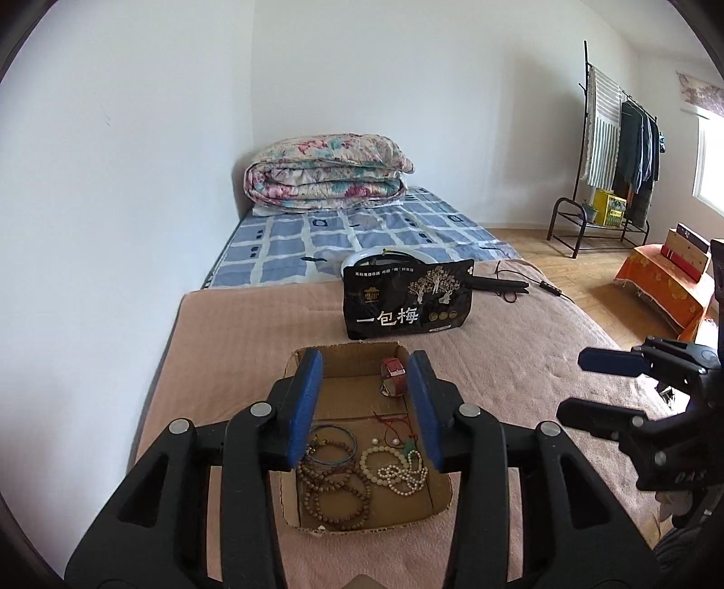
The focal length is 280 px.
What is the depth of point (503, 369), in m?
0.430
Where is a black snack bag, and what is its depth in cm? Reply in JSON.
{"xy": [407, 301], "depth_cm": 48.4}
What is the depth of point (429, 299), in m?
0.489
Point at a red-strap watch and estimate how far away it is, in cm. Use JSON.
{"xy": [392, 381], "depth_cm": 35.8}
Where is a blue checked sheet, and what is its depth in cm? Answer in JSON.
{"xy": [344, 240], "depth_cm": 90.5}
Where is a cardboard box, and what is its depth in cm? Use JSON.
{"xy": [290, 508], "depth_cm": 21.3}
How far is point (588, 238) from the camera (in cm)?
190.4
